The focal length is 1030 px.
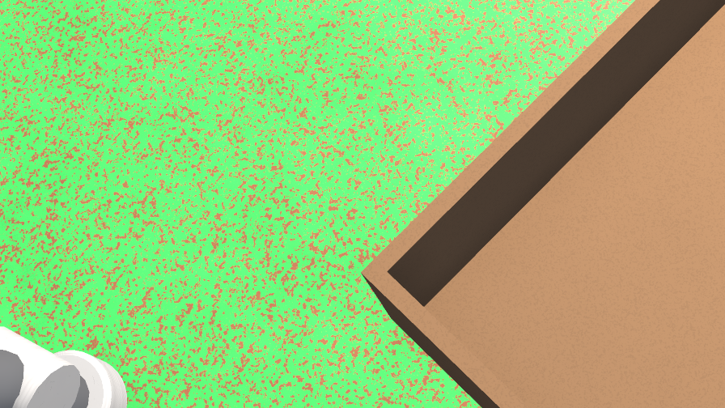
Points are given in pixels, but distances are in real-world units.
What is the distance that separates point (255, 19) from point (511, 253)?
0.279 m

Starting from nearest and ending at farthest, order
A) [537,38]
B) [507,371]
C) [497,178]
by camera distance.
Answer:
[497,178]
[507,371]
[537,38]

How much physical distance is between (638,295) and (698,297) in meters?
0.038

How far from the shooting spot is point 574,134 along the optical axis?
688 mm

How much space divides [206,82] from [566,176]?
0.286m

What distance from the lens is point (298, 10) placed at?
0.807 meters

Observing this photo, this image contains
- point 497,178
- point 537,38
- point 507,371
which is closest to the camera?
point 497,178

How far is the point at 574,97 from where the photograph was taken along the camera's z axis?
632 mm

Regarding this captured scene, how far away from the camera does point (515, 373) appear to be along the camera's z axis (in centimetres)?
68.1

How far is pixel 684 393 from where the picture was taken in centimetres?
65.7

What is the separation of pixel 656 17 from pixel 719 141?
0.382 ft

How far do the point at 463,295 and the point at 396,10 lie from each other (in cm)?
23.3

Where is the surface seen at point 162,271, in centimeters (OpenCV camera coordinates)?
(-14.7, 4.9, 75.4)

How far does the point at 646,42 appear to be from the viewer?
0.663 metres

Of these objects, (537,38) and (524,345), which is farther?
(537,38)

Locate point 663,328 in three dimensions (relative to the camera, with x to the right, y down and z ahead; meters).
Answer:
(0.197, 0.081, 0.673)

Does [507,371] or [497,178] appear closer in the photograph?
[497,178]

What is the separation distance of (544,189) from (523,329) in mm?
100

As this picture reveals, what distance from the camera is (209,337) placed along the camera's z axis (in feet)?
2.395

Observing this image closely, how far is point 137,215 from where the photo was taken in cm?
77.2

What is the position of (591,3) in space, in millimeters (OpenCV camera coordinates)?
(170, -149, 764)

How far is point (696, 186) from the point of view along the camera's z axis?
701 millimetres
